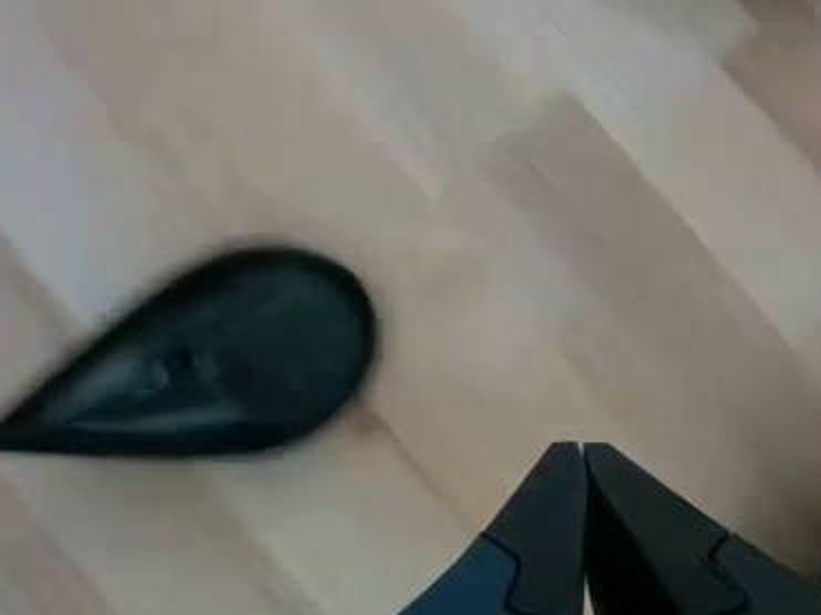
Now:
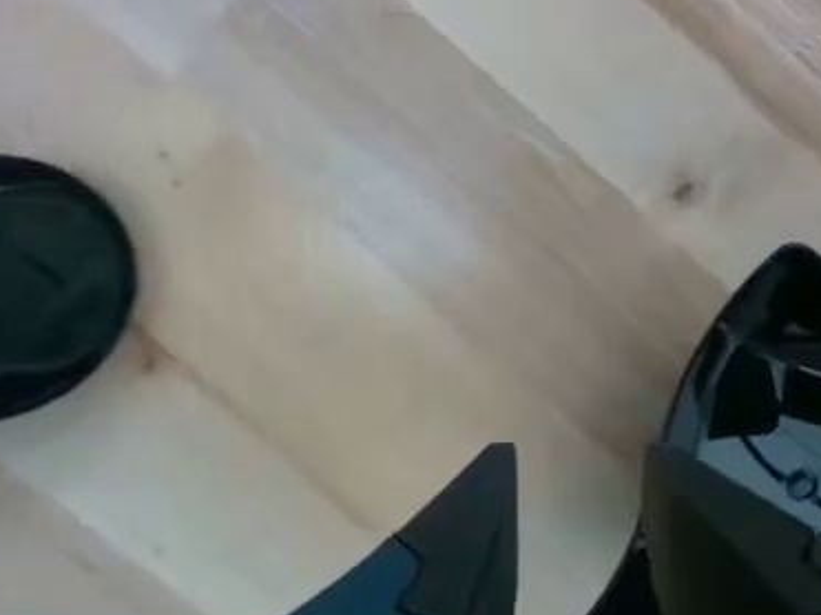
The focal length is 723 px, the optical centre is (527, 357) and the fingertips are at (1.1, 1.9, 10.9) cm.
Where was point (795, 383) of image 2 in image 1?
out of view
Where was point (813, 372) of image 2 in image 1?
out of view
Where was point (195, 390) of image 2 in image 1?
[397, 460]
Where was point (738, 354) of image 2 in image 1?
out of view
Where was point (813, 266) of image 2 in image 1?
out of view
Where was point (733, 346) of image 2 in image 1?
out of view
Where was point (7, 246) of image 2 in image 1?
[274, 317]
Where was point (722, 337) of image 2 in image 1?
out of view
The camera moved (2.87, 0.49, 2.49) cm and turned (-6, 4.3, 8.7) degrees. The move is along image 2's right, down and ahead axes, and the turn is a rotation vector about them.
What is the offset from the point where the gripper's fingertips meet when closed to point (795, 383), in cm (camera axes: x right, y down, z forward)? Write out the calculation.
In image 1: out of view, so can't triangulate
Depth by eye ~ 12.6 cm
Right of the camera = (x - centre x) * depth / focal length = (795 - 527) * 12.6 / 723 = 4.7 cm
Down from the camera = (y - centre y) * depth / focal length = (383 - 357) * 12.6 / 723 = 0.5 cm
Offset = (right, down, depth) - fingertips = (4.7, 0.5, 12.6) - (1.1, 1.9, 10.9) = (3.6, -1.4, 1.7) cm
Is that point where the fingertips would close? no
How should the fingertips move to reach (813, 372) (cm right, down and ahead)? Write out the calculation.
In image 1: out of view, so can't triangulate
Depth by eye ~ 12.6 cm
Right of the camera = (x - centre x) * depth / focal length = (813 - 527) * 12.6 / 723 = 5.0 cm
Down from the camera = (y - centre y) * depth / focal length = (372 - 357) * 12.6 / 723 = 0.3 cm
Offset = (right, down, depth) - fingertips = (5.0, 0.3, 12.6) - (1.1, 1.9, 10.9) = (3.9, -1.6, 1.7) cm
Is that point where the fingertips would close? no
